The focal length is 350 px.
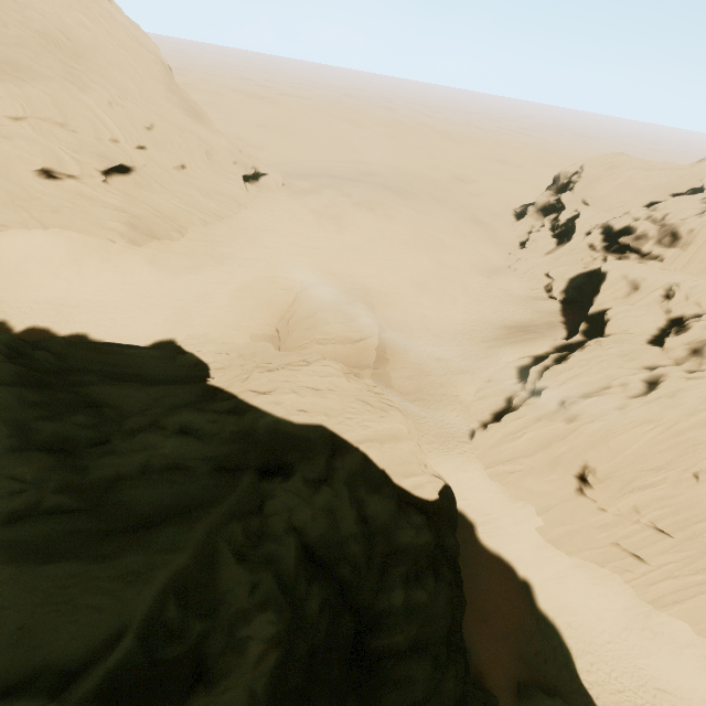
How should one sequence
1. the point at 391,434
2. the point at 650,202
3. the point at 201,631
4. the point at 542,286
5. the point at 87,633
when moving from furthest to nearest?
1. the point at 650,202
2. the point at 542,286
3. the point at 391,434
4. the point at 201,631
5. the point at 87,633

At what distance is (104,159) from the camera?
3139cm

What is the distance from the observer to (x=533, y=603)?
2233 centimetres

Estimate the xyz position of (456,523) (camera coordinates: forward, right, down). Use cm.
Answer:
(1703, 498, 822)

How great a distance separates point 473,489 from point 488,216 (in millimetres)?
63695

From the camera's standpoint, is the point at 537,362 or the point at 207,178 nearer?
the point at 537,362

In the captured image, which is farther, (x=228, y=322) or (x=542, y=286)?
(x=542, y=286)

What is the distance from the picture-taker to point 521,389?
30484mm

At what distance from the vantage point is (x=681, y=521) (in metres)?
19.9

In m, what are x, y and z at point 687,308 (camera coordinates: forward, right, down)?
(31.12, 29.52, -3.94)

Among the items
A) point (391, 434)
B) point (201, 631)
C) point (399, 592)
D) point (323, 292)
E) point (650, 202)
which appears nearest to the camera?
point (201, 631)

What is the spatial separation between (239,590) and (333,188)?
176 ft

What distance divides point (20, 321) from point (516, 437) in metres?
38.9

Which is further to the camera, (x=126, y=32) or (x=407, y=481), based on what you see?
(x=126, y=32)

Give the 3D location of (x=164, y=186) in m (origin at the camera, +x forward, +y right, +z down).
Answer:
(36.28, -19.33, -17.06)

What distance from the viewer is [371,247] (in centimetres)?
4266

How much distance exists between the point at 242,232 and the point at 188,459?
31376 millimetres

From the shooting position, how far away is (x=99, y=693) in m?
6.92

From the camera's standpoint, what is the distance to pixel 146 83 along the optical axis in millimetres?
35406

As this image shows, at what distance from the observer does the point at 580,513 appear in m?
23.4

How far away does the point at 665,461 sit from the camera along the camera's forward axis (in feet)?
69.1

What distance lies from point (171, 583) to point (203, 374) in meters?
10.8

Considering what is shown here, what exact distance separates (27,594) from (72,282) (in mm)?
30042
